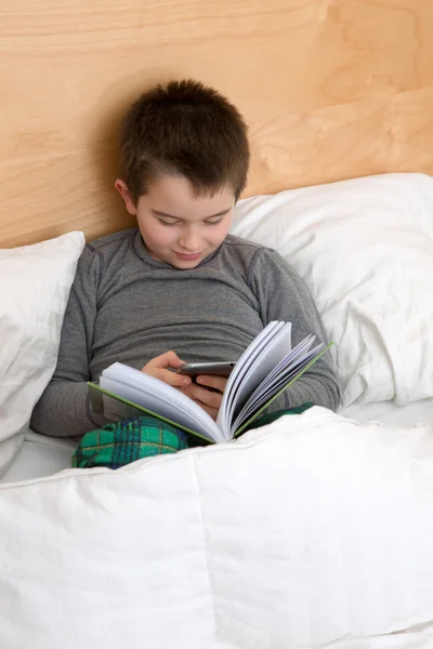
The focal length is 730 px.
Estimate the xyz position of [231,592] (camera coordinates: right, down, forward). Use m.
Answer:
(0.02, 0.30, 0.81)

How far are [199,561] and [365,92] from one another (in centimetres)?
107

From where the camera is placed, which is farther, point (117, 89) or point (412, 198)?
point (412, 198)

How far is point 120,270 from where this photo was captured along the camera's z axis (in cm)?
128

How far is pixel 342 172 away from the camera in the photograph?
61.2 inches

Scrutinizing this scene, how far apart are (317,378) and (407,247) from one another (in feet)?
1.12

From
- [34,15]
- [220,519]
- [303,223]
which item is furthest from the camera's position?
[303,223]

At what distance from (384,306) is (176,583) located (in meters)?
0.67

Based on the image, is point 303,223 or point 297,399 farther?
point 303,223

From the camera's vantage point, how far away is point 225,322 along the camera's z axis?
1239mm

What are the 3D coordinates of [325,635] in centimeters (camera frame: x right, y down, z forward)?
(12, 35, 83)

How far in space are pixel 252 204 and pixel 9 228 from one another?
47 cm

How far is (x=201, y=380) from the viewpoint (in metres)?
1.03

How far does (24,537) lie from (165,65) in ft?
2.76

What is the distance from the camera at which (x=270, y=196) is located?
4.78 feet

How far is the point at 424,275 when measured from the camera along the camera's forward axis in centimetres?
133

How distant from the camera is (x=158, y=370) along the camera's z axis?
40.9 inches

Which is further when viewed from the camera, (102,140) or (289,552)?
(102,140)

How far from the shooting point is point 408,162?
161 centimetres

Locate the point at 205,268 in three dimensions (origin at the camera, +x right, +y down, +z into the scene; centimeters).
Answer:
(-2, -10, 128)

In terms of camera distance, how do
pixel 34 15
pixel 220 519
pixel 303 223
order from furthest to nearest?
pixel 303 223, pixel 34 15, pixel 220 519

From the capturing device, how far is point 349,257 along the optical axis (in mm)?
1326

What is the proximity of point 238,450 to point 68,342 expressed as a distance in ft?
1.57
